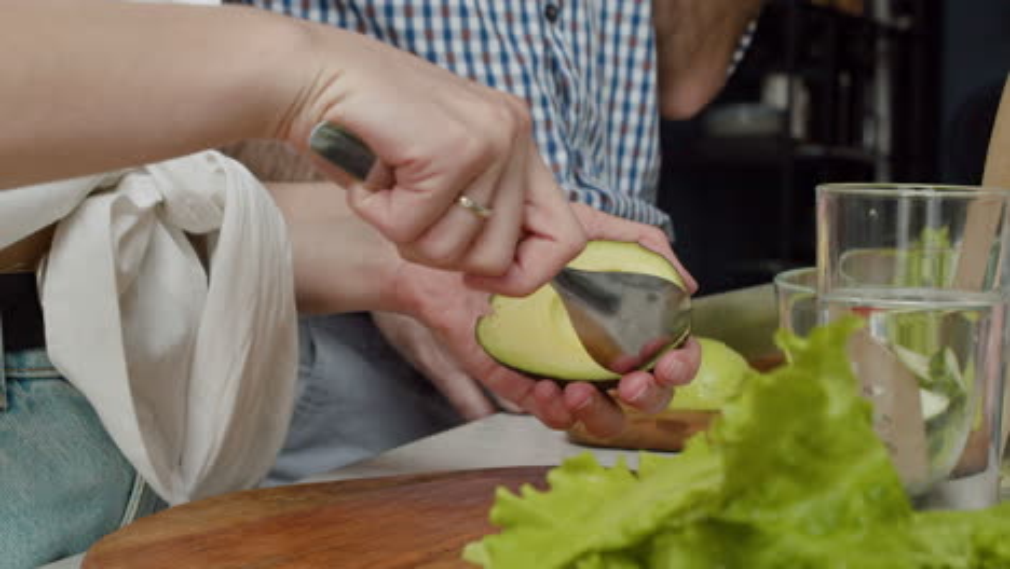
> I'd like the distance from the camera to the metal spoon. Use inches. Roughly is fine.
Around 34 inches.
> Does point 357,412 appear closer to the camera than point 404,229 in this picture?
No.
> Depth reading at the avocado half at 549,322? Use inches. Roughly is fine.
Around 34 inches.
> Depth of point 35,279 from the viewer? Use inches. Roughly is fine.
Around 33 inches.
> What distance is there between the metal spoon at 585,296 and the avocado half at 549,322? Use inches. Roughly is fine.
Around 1 inch.
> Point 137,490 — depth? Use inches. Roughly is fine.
Around 34 inches.
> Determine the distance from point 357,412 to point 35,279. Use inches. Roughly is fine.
Around 13 inches.
